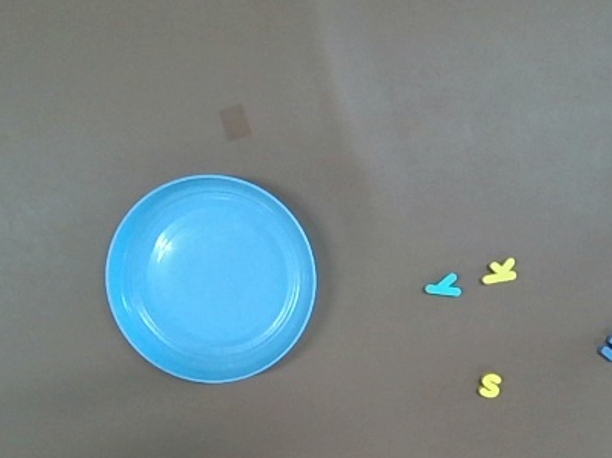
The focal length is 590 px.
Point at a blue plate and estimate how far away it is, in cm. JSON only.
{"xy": [210, 260], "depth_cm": 57.6}
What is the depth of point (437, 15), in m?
0.558
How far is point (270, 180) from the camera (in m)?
0.573
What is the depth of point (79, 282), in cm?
57.9
